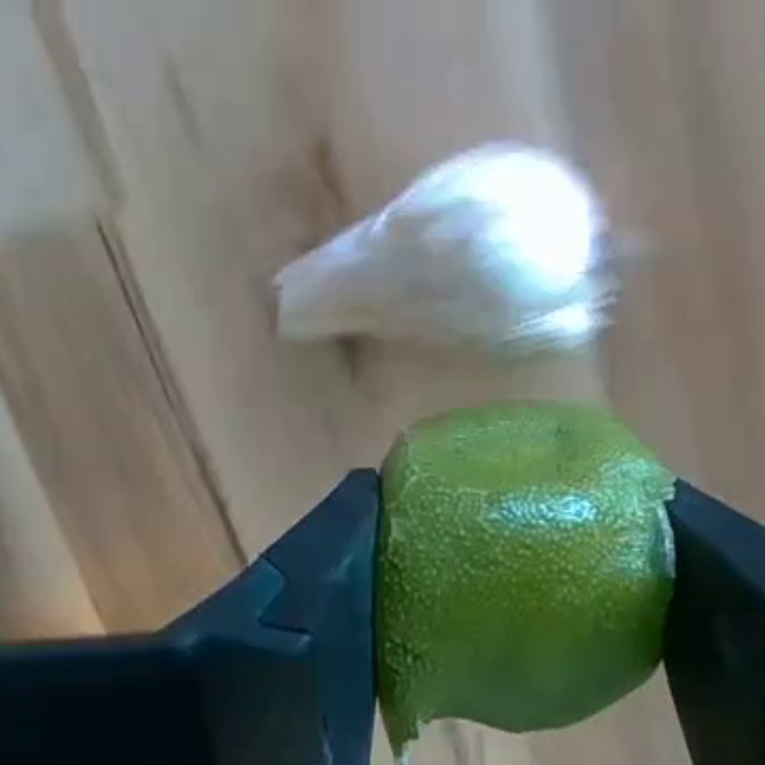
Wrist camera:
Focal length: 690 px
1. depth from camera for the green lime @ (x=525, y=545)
~8.8 cm
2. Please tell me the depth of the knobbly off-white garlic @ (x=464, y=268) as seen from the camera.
~10.7 cm
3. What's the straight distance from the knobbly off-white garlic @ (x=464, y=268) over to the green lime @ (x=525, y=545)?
~4.4 cm
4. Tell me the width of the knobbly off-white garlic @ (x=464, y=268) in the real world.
~3.0 cm
